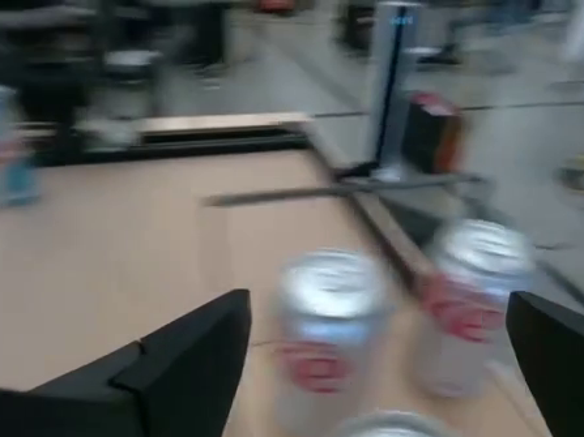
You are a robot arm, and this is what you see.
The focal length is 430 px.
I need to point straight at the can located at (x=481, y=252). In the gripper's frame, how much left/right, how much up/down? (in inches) 2.8 in right and 1.6 in down
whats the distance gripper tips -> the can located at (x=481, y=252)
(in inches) 6.4 in
